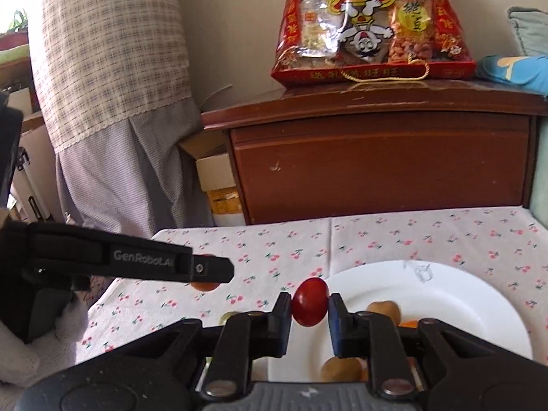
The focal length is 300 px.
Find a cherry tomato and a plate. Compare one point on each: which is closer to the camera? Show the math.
Cherry tomato: at (311, 295), depth: about 13.6 cm
Plate: at (425, 290), depth: about 25.9 cm
Comparison: 13.6 < 25.9
Closer: cherry tomato
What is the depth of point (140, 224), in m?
0.537
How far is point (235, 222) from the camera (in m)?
0.640
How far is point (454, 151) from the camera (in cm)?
35.8
